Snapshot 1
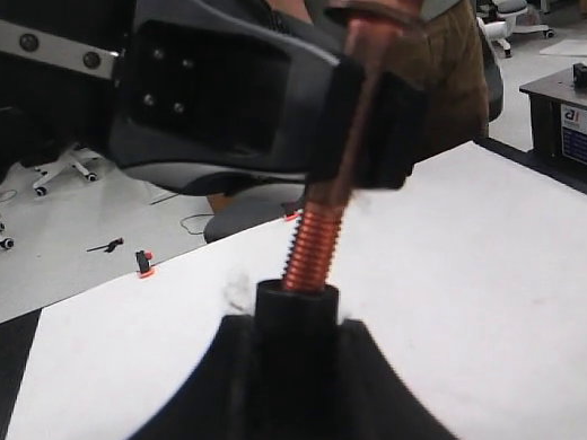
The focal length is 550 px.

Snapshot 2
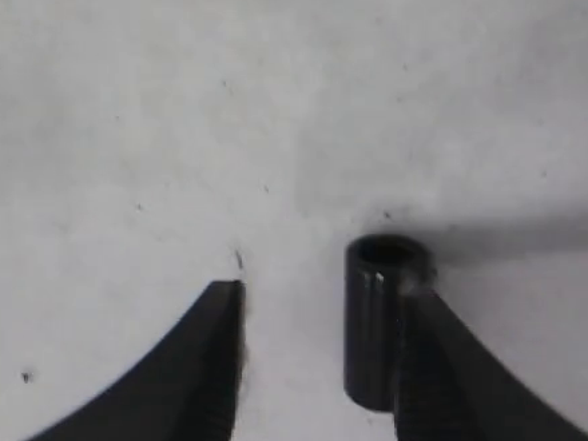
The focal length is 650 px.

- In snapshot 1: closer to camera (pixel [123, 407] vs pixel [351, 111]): Pixel [351, 111]
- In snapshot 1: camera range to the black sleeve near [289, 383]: 0.11 m
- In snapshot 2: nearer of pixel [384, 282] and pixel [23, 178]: Pixel [384, 282]
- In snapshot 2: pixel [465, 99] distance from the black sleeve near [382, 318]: 0.05 m
